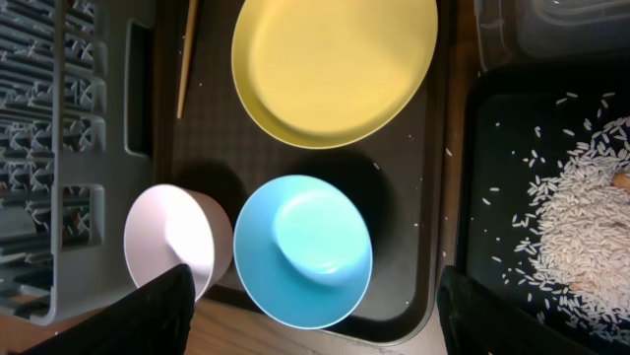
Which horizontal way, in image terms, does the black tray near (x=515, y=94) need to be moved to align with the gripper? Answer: Left
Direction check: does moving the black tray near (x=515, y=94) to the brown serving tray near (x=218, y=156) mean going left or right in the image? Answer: Left
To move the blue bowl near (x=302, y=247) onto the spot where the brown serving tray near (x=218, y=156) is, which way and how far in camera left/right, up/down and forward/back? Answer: Left by 0.091 metres, then up by 0.087 metres, then forward by 0.042 metres
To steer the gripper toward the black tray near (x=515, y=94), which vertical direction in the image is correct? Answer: Up
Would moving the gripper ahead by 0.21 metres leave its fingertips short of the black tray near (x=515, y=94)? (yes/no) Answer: No
